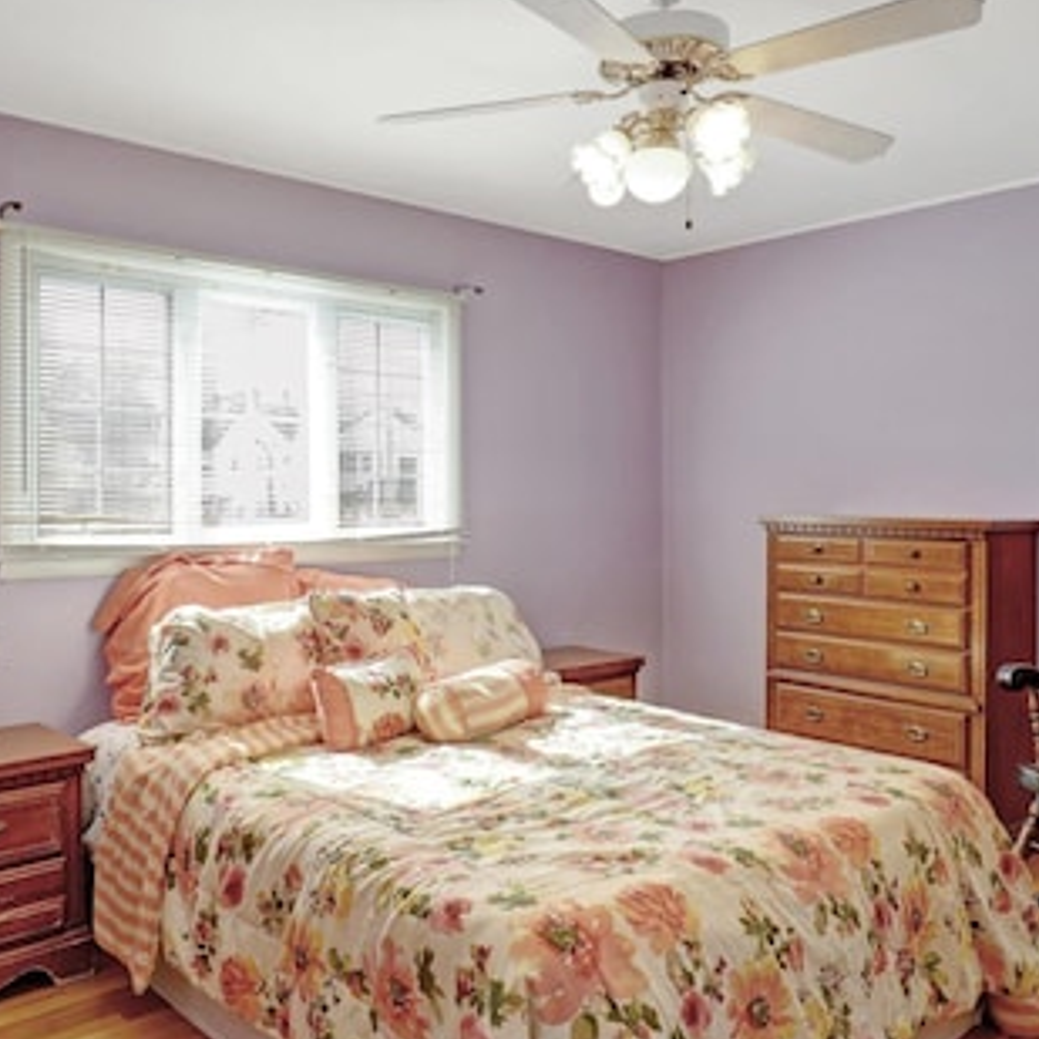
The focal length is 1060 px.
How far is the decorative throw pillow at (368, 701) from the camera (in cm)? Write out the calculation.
Edges: (311, 681), (425, 681)
Actual span ≈ 31.8 cm
Span in the image = 425 − 311 = 114 px
Distance = focal length × actual span / span in the image = 1060 × 31.8 / 114 = 295.7 cm
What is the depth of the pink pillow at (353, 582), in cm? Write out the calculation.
Edges: (296, 580), (394, 581)
Actual span ≈ 34.5 cm
Span in the image = √((394 − 296)² + (581 − 580)²) = 98 px
Distance = focal length × actual span / span in the image = 1060 × 34.5 / 98 = 373.2 cm
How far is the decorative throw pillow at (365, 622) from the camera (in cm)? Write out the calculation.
Edges: (308, 628), (418, 628)
Actual span ≈ 33.9 cm
Span in the image = 418 − 308 = 110 px
Distance = focal length × actual span / span in the image = 1060 × 33.9 / 110 = 326.7 cm
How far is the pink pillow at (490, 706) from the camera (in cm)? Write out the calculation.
Edges: (415, 722), (549, 682)
Actual span ≈ 40.2 cm
Span in the image = √((549 − 415)² + (722 − 682)²) = 140 px
Distance = focal length × actual span / span in the image = 1060 × 40.2 / 140 = 304.4 cm
